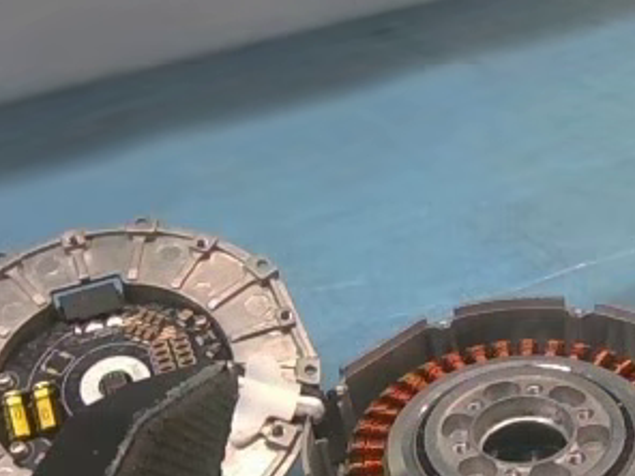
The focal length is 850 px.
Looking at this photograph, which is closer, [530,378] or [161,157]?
[530,378]

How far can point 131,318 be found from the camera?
213mm

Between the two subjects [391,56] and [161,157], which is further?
[391,56]

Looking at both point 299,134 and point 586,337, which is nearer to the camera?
point 586,337

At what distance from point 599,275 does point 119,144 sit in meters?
0.312

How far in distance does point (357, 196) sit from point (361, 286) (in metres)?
0.085

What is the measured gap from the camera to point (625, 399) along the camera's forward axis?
0.578 feet

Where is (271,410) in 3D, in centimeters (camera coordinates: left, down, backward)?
(1.0, 3.9, -18.8)

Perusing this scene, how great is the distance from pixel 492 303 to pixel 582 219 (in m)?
0.123

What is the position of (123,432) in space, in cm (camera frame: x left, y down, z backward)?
(1.8, 1.9, -8.1)

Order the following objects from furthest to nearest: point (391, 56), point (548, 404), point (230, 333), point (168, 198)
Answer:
point (391, 56) > point (168, 198) > point (230, 333) > point (548, 404)

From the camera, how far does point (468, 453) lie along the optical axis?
0.172 m

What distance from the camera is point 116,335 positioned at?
0.210m

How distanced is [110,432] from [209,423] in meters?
0.019

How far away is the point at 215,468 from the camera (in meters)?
0.099

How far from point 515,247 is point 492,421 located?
13.5cm

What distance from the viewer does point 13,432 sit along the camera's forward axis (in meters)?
0.191

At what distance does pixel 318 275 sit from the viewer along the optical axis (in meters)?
0.317

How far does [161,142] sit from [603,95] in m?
0.245

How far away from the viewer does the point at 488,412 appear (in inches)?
7.19

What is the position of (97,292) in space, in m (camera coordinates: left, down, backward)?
(0.054, 0.014, -0.216)

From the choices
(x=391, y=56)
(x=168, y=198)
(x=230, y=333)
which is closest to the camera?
(x=230, y=333)

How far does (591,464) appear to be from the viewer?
6.42 inches
